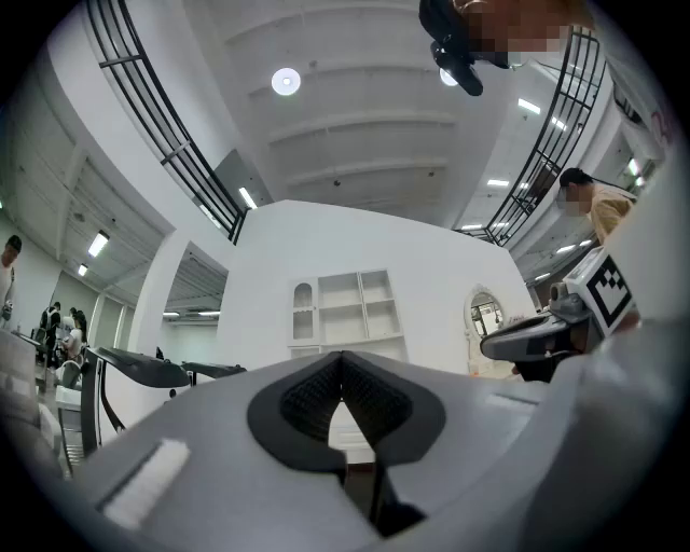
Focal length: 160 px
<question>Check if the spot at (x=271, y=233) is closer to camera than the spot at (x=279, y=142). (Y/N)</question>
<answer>Y.</answer>
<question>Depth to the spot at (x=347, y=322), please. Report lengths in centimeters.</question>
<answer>The range from the camera to the spot at (x=347, y=322) is 160 cm.</answer>
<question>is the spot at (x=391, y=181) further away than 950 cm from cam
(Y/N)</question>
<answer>N.</answer>
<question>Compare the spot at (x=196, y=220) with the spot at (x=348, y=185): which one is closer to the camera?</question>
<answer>Of the spot at (x=196, y=220) and the spot at (x=348, y=185), nearest the camera position is the spot at (x=196, y=220).</answer>
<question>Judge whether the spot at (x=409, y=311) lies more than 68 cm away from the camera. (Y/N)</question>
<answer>Y.</answer>
